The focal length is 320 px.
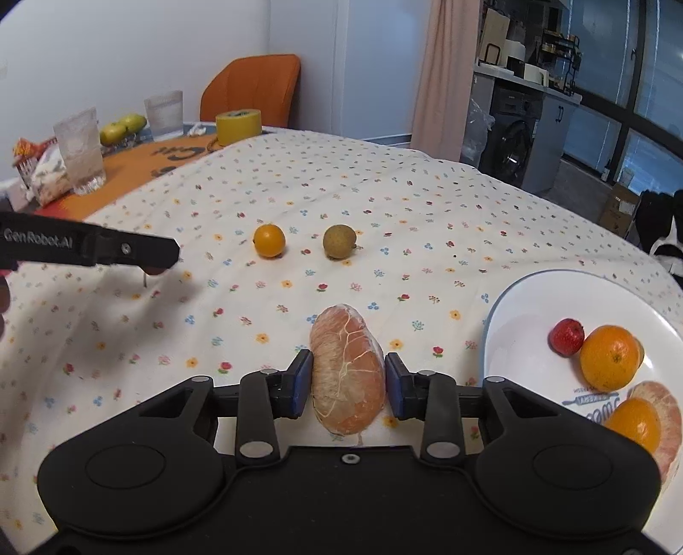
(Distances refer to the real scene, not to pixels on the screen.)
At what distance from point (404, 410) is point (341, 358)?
42 mm

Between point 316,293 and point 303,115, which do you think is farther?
point 303,115

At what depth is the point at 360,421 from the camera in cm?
11.8

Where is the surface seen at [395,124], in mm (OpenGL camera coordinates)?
(159, 572, -1044)

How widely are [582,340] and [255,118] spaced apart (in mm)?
535

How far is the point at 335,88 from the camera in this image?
2.805ft

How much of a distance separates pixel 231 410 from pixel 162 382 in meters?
0.098

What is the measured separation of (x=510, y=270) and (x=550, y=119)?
2139mm

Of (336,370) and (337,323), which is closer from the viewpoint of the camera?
(336,370)

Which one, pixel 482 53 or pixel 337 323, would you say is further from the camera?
pixel 482 53

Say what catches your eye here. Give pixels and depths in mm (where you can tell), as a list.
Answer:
- red fruit [566,336]: 168 mm
- white plate [512,308]: 169 mm
- peeled pomelo segment [347,367]: 128 mm
- brownish round fruit [340,241]: 236 mm
- orange fruit [634,421]

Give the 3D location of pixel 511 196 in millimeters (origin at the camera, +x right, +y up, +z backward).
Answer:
(211, 114, -372)

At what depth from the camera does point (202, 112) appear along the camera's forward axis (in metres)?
1.053

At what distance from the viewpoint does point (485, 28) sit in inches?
41.40

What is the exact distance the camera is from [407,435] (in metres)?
0.144

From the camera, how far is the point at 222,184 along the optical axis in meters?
0.347

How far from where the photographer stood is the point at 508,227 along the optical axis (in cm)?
30.4

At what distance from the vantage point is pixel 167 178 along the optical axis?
350mm
